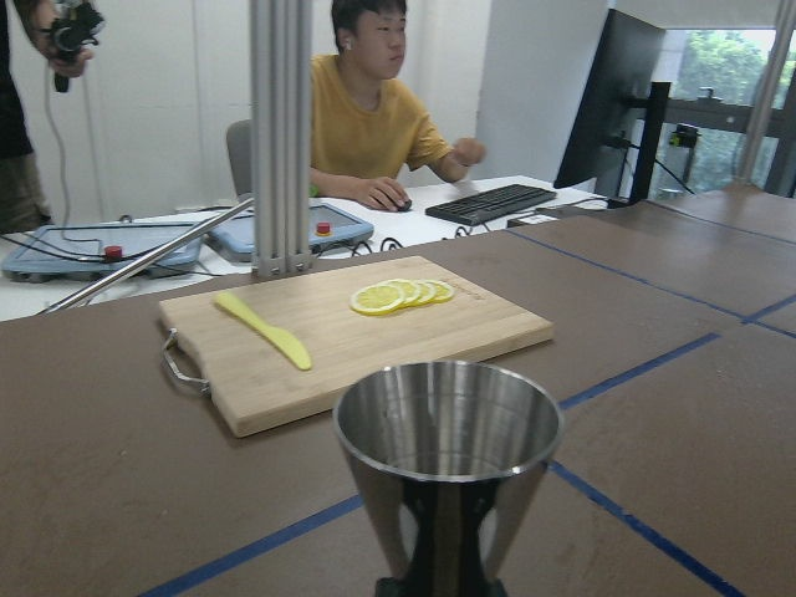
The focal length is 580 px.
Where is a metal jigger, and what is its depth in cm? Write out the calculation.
Position in the image: (449, 484)
Endpoints: (355, 479), (540, 479)
Size in the image = 540 - 355 = 185 px
Actual size ≈ 5.7 cm
Depth = focal length * actual size / size in the image = 580 * 5.7 / 185 = 17.9 cm
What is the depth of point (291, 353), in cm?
50.6
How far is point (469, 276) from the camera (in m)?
0.745
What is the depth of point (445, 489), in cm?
16.4
